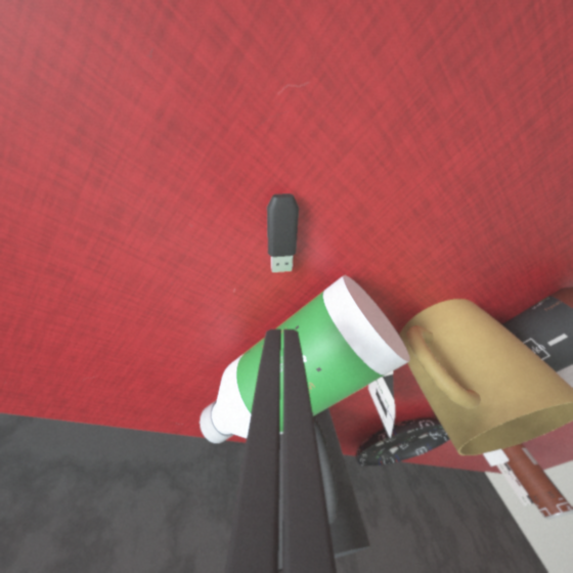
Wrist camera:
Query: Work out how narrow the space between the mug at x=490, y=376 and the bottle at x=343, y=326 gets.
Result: 1.0 cm
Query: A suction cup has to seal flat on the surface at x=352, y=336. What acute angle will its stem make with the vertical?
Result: 50°
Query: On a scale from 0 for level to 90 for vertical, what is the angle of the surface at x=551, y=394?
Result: 90°
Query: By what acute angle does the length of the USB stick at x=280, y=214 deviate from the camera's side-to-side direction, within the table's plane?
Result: 88°
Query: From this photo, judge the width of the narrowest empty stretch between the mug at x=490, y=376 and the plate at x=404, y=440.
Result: 15.8 cm
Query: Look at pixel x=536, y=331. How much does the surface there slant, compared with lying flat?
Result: 87°
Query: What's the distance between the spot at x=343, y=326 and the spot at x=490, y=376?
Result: 10.8 cm
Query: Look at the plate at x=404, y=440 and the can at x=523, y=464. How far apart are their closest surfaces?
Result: 26.4 cm
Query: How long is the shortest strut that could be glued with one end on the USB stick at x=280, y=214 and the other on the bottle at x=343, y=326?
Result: 2.4 cm
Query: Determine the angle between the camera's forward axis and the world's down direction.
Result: 41°
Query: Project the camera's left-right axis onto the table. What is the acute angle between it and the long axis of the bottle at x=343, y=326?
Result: 44°
